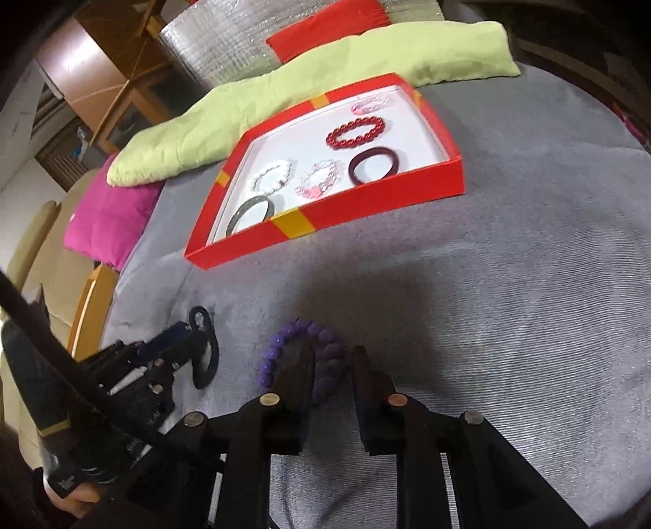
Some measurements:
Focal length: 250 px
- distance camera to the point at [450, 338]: 11 cm.
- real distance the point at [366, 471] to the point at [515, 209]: 18 cm.
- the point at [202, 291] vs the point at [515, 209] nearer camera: The point at [515, 209].
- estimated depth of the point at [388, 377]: 9 cm.
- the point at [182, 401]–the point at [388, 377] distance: 19 cm.
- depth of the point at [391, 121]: 22 cm.
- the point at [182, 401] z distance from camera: 18 cm.
